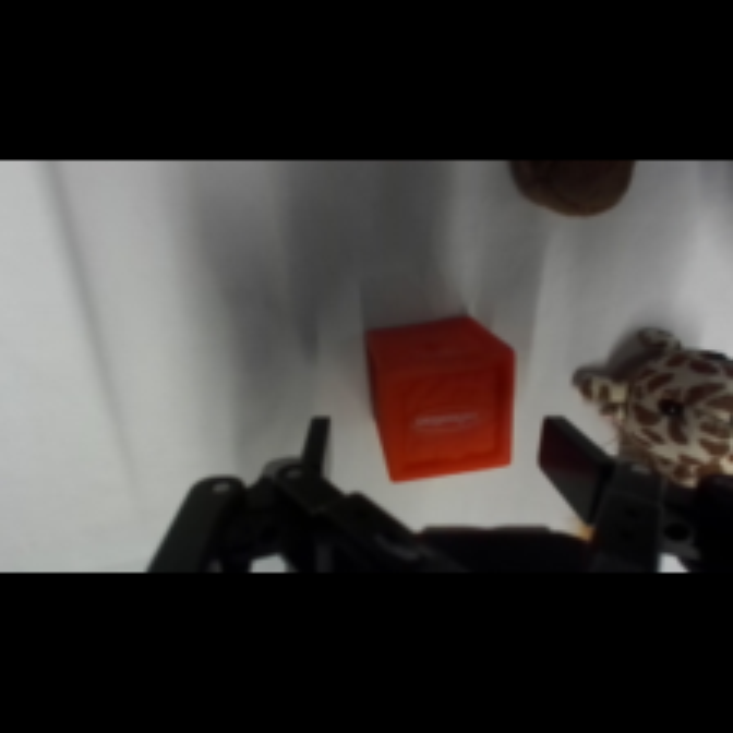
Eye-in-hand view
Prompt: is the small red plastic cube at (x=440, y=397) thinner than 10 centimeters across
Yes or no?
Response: yes

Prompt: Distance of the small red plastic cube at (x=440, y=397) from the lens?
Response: ~6.2 inches

